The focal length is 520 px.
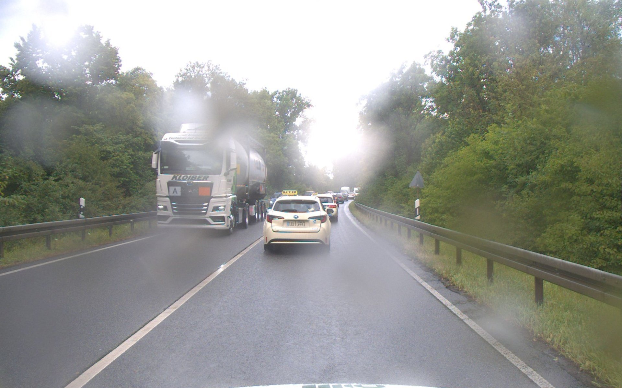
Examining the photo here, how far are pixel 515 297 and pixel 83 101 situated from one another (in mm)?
27566

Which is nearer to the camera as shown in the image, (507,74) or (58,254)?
(58,254)

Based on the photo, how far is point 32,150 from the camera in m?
18.7

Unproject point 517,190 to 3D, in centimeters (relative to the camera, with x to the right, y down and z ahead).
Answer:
(614, 0, 1593)

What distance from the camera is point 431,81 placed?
36.2m

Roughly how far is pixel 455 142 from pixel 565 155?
40.9 ft

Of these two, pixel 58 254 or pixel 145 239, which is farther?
pixel 145 239

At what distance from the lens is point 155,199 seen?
27.0 meters

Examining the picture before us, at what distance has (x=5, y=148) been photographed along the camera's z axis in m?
17.8

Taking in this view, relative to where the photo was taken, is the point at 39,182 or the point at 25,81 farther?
the point at 25,81

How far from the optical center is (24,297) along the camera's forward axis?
7.69 m

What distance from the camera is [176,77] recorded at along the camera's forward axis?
5006 centimetres

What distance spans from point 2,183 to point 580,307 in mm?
14422

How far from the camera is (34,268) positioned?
1050 cm

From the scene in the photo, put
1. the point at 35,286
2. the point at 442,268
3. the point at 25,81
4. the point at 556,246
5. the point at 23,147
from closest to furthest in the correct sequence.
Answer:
1. the point at 35,286
2. the point at 442,268
3. the point at 556,246
4. the point at 23,147
5. the point at 25,81

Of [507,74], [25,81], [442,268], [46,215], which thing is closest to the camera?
[442,268]

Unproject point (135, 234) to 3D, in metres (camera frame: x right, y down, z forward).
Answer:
(-6.38, 1.47, 18.44)

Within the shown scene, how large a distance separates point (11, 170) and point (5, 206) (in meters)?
3.39

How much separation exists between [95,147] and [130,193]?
605 centimetres

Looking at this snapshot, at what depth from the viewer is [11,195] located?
16.9 metres

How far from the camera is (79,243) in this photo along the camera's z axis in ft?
48.5

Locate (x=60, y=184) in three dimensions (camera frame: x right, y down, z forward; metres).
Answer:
(-8.41, -0.22, 17.18)

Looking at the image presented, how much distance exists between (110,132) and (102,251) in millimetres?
16118
